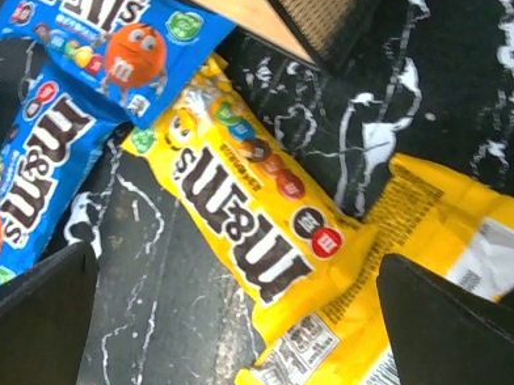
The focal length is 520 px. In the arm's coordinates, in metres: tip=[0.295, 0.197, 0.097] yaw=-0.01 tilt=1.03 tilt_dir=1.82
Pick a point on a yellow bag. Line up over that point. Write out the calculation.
Yellow bag: pixel (262, 214)
Spot straight below the gripper: (293, 259)
Gap right in the image ≈ -0.012 m
Gap up in the image ≈ 0.019 m
Image right, in the arm's axes = (cos(yaw), sin(yaw)) = (cos(-0.01), sin(-0.01)) = (1.000, -0.010)
Image up, in the arm's axes = (-sin(yaw), cos(yaw)) = (0.010, 1.000)
Move = gap right × image right + gap up × image up = -0.012 × (1.000, -0.010) + 0.019 × (0.010, 1.000) = (-0.012, 0.019) m
Goal = tip + move = (0.295, 0.197) + (-0.012, 0.019) = (0.283, 0.216) m
Length of the move = √((-0.012)² + 0.019²) = 0.022 m
Lined up to begin with (within 0.02 m)? 0.022 ≥ 0.02, so no
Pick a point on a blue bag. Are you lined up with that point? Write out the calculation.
Blue bag: pixel (131, 41)
Spot straight below the gripper: (293, 259)
Gap right in the image ≈ -0.076 m
Gap up in the image ≈ 0.102 m
Image right, in the arm's axes = (cos(yaw), sin(yaw)) = (cos(-0.01), sin(-0.01)) = (1.000, -0.010)
Image up, in the arm's axes = (-sin(yaw), cos(yaw)) = (0.010, 1.000)
Move = gap right × image right + gap up × image up = -0.076 × (1.000, -0.010) + 0.102 × (0.010, 1.000) = (-0.075, 0.103) m
Goal = tip + move = (0.295, 0.197) + (-0.075, 0.103) = (0.220, 0.300) m
Length of the move = √((-0.075)² + 0.103²) = 0.127 m
Lined up (within 0.02 m)? 0.127 ≥ 0.02, so no
